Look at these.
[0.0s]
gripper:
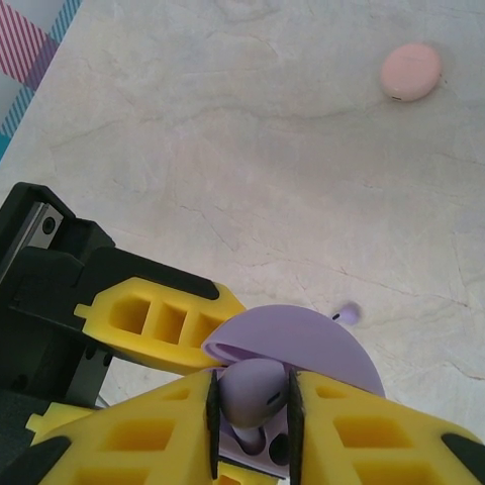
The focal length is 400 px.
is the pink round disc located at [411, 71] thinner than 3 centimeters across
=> no
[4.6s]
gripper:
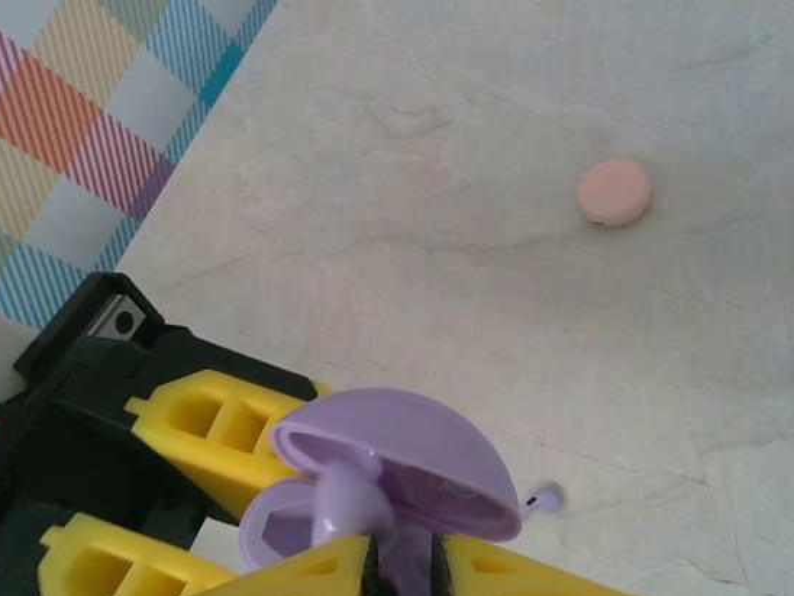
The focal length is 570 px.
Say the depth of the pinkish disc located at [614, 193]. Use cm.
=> 39.4 centimeters
